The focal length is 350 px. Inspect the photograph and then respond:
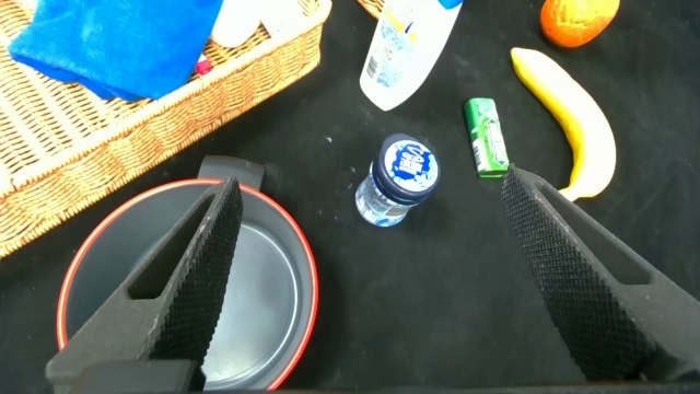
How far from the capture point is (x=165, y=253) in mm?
89

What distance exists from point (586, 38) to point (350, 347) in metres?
0.43

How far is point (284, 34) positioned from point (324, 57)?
0.270 feet

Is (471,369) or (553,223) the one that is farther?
(471,369)

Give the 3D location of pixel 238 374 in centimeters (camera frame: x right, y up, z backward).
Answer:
(-7.5, -12.9, -25.3)

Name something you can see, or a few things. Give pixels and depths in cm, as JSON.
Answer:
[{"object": "blue-and-white tub", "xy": [400, 177], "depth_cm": 24.4}, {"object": "red pot", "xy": [257, 285], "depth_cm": 27.7}]

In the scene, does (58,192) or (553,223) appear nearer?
(553,223)

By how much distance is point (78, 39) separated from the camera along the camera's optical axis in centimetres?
27.5

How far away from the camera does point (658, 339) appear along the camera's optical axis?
67 mm

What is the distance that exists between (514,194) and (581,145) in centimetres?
31.1

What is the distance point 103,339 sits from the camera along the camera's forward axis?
69mm

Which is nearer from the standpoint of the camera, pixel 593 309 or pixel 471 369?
pixel 593 309

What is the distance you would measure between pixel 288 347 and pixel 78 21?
301mm

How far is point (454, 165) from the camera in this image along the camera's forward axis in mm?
349

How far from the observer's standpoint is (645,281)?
0.264 ft

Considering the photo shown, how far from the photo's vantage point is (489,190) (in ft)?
1.14

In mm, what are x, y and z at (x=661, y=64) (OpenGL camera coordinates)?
(418, 173, -460)

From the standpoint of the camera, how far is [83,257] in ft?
0.68
